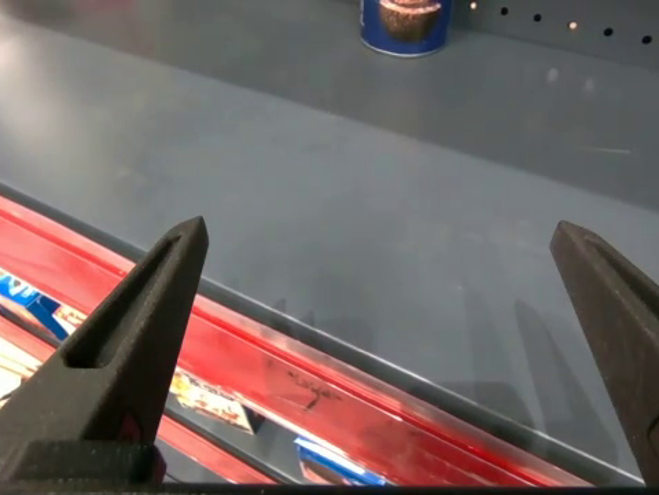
If I'm looking through this camera, how far away is the spot at pixel (514, 22)? Tell me briefly.

About 38.3 centimetres.

Give an estimate of the distance between the spot at pixel (566, 377) and the spot at pixel (606, 118). Tell me briefly.

Estimated: 19.3 centimetres.

The spot at pixel (606, 118) vs the spot at pixel (441, 422): is the first one nearer the camera?

No

Where along the depth axis is the spot at pixel (493, 316), counting from the camera? Tell me briefly.

Around 20.1 centimetres.

How far off is the spot at pixel (497, 81) from the spot at pixel (490, 135)? Tell me briefly.

Roughly 6.4 centimetres in a straight line.

Compute the depth of the spot at pixel (490, 135) in camera coordinates. Tell me briefly.

That's 27.7 centimetres.

Relative to the camera, is the spot at pixel (566, 377) nearer than the spot at pixel (497, 81)?

Yes

